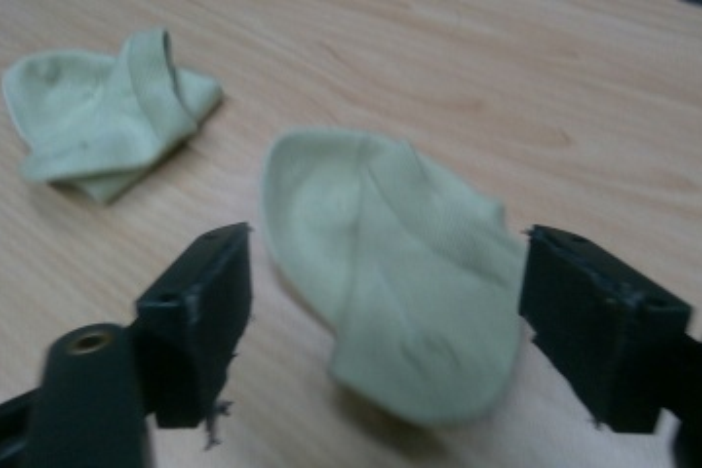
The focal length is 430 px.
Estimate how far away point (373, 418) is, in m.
0.128
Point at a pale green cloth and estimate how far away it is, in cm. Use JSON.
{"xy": [106, 112], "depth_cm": 19.6}
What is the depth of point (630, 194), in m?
0.170
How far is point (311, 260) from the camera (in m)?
0.158
